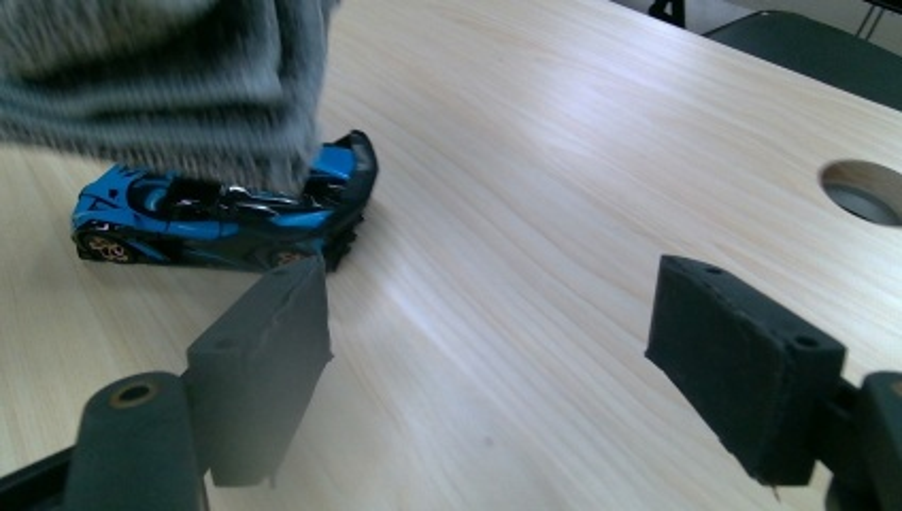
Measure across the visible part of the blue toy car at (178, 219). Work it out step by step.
Actual span ≈ 13.6 cm
Edge pixels: (72, 236), (371, 190)
Apparent span = √((371 - 72)² + (236 - 190)²) = 303 px
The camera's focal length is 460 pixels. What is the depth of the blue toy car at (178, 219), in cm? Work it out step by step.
Depth = focal length × actual span / apparent span = 460 × 13.6 / 303 = 20.6 cm
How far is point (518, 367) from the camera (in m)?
0.182
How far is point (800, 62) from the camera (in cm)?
71.0
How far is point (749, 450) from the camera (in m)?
0.074
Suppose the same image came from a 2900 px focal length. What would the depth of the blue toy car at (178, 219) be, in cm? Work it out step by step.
Depth = focal length × actual span / apparent span = 2900 × 13.6 / 303 = 130.2 cm
